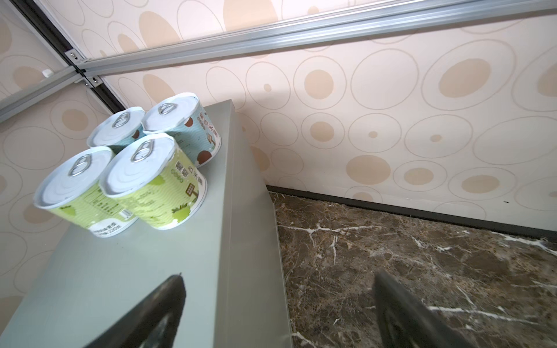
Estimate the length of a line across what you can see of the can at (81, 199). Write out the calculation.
Real size: about 8.5 cm
Endpoints: (67, 160), (94, 234)
Size in the image = sqrt((94 - 67)^2 + (234 - 160)^2) = 79 px
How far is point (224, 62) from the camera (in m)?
0.42
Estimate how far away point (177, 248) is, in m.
0.19
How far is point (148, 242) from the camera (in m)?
0.20
